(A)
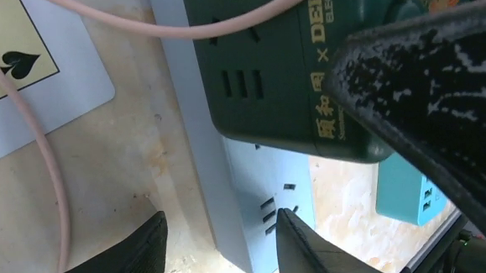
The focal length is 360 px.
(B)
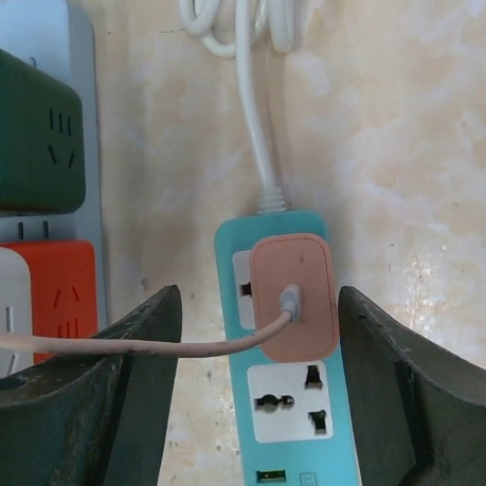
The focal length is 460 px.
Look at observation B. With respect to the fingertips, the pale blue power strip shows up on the right side of the frame.
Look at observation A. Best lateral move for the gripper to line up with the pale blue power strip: right.
